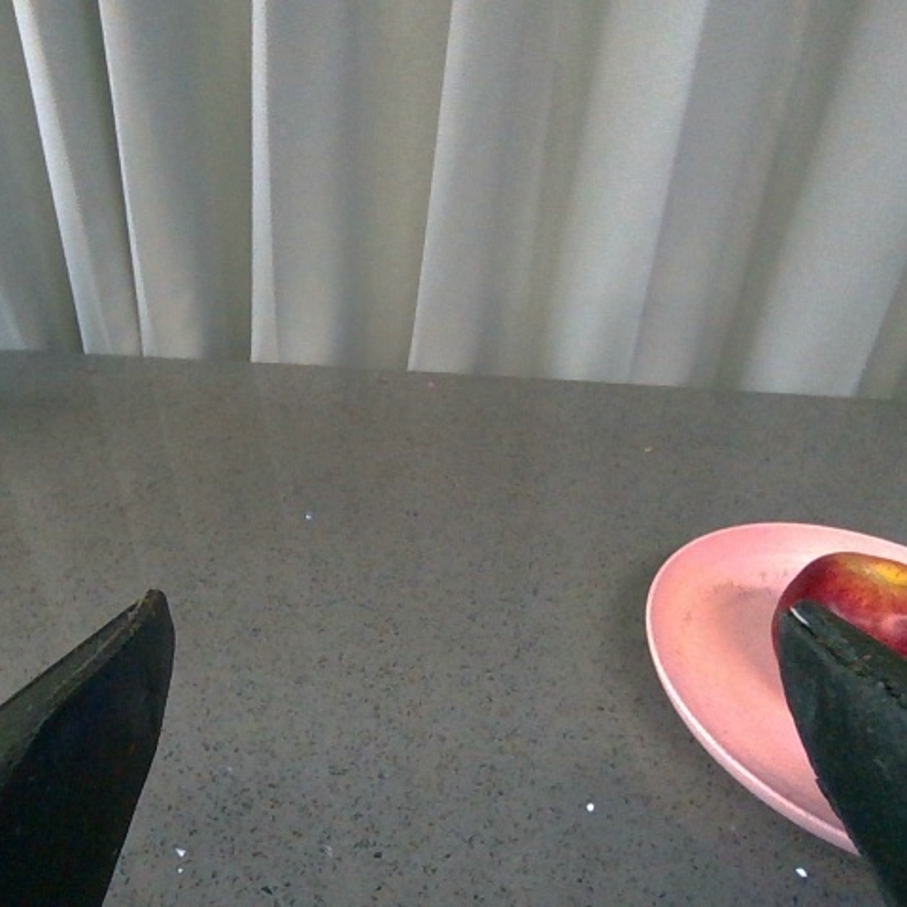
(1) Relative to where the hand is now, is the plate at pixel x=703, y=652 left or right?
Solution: For the plate at pixel x=703, y=652, it's right.
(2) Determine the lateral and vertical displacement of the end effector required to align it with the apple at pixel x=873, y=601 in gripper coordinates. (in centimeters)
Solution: You'd move 21.3cm right and 16.1cm down.
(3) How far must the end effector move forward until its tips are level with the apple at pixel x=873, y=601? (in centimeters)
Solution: I'd say 19.3cm.
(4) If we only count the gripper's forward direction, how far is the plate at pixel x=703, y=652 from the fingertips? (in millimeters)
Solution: That'd be 231mm.
